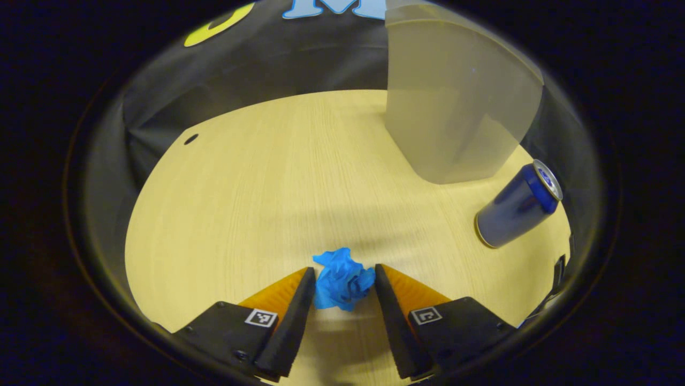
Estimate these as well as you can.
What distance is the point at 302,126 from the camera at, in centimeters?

30.7

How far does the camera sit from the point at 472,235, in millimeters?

166

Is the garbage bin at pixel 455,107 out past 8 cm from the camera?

Yes

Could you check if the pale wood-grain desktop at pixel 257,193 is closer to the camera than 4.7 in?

No

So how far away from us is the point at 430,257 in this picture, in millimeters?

157

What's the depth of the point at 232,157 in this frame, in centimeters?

26.5

